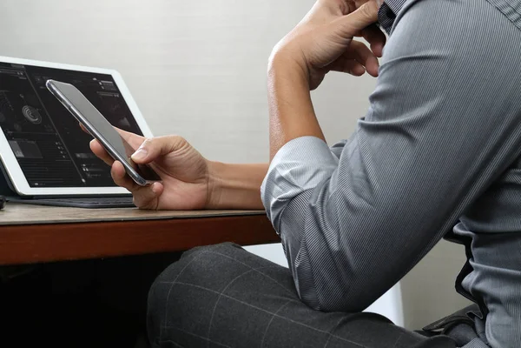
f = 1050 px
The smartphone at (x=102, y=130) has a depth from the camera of 104.5 centimeters.
